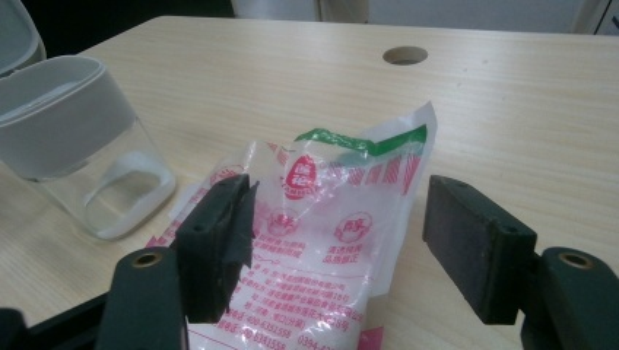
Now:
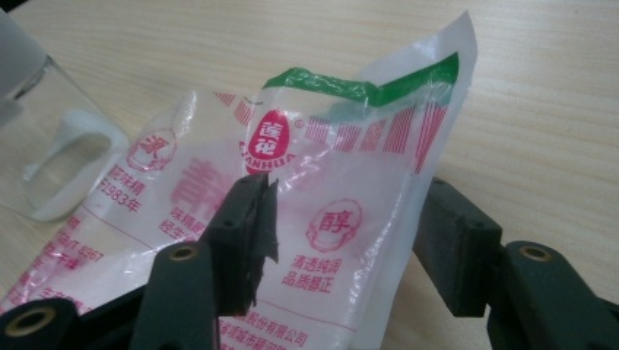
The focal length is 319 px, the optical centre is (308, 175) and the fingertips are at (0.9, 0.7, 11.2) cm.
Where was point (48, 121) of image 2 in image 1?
[105, 161]
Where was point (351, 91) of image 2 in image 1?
[357, 145]
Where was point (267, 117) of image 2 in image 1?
[300, 160]
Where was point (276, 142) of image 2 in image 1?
[307, 177]
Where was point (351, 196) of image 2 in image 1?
[363, 209]
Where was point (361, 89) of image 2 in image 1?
[364, 144]
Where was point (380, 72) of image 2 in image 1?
[376, 133]
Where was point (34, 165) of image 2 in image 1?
[91, 194]
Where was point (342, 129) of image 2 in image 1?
[352, 169]
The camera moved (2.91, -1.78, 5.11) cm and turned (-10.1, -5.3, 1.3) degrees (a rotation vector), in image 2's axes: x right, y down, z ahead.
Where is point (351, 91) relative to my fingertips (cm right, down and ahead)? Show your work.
Same point in image 1: (357, 145)
Lens distortion: small
Corrected for the turn = (357, 145) rotated by (10.1, 5.3, -1.3) degrees = (389, 84)
Disparity in x = 389 - 351 = 38 px
Pixels from centre = 389 - 308 = 81 px
Depth = (focal length * move right - pixels from centre * move ahead) / disparity = (319 * 2.91 - 81 * 5.11) / 38 = (928.29 - 413.91) / 38 = 514.38 / 38 = 13.5 cm
Right of the camera = (x - centre x) * depth / focal length = (351 - 308) * 13.5 / 319 = 1.8 cm
Down from the camera = (y - centre y) * depth / focal length = (91 - 175) * 13.5 / 319 = -3.6 cm
From the fingertips = (right, down, depth) - fingertips = (1.8, -3.6, 13.5) - (0.9, 0.7, 11.2) = (0.9, -4.3, 2.3) cm
Is that point where the fingertips would close? no
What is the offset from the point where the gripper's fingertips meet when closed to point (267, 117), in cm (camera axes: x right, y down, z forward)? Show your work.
Same point in image 1: (300, 160)
Lens distortion: small
Corrected for the turn = (300, 160) rotated by (10.1, 5.3, -1.3) degrees = (329, 102)
Disparity in x = 329 - 267 = 62 px
Pixels from centre = 329 - 308 = 21 px
Depth = (focal length * move right - pixels from centre * move ahead) / disparity = (319 * 2.91 - 21 * 5.11) / 62 = (928.29 - 107.31) / 62 = 820.98 / 62 = 13.2 cm
Right of the camera = (x - centre x) * depth / focal length = (267 - 308) * 13.2 / 319 = -1.7 cm
Down from the camera = (y - centre y) * depth / focal length = (117 - 175) * 13.2 / 319 = -2.4 cm
From the fingertips = (right, down, depth) - fingertips = (-1.7, -2.4, 13.2) - (0.9, 0.7, 11.2) = (-2.6, -3.1, 2.0) cm
Is that point where the fingertips would close? no
